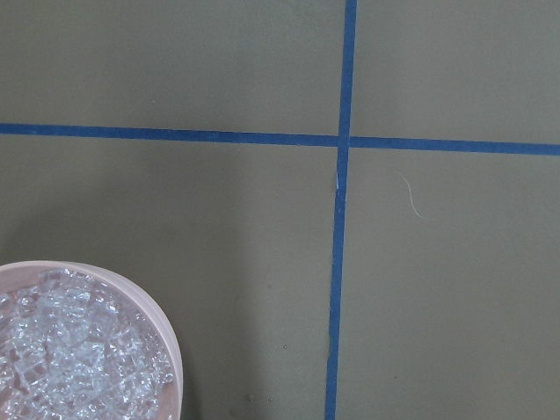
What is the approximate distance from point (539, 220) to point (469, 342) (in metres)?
0.131

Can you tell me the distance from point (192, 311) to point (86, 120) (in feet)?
0.673

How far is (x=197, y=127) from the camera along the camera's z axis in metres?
0.379

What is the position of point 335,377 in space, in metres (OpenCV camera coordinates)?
(0.053, 0.160, 0.387)

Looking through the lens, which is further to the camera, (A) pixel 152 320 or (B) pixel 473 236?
(B) pixel 473 236

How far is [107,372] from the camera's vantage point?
13.49 inches

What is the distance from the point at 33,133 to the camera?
0.383 m

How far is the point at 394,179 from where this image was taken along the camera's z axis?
37.7 cm

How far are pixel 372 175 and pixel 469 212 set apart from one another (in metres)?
0.096

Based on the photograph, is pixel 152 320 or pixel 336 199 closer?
pixel 152 320

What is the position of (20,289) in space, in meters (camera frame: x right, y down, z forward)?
(-0.217, 0.067, 0.340)

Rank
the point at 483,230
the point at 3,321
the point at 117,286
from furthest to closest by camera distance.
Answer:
the point at 483,230, the point at 3,321, the point at 117,286

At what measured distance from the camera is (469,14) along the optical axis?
36.7 cm

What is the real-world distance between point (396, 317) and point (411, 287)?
0.032m

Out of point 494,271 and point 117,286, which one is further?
point 494,271

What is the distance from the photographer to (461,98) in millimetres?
372

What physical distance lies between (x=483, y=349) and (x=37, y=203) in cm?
44.4

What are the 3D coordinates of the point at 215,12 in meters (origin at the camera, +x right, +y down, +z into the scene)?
(-0.059, -0.181, 0.373)

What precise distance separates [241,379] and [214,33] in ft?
1.068

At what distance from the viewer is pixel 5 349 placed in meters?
0.343

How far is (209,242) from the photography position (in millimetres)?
384

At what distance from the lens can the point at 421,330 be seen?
384 millimetres

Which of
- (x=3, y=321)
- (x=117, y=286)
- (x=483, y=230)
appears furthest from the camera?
(x=483, y=230)
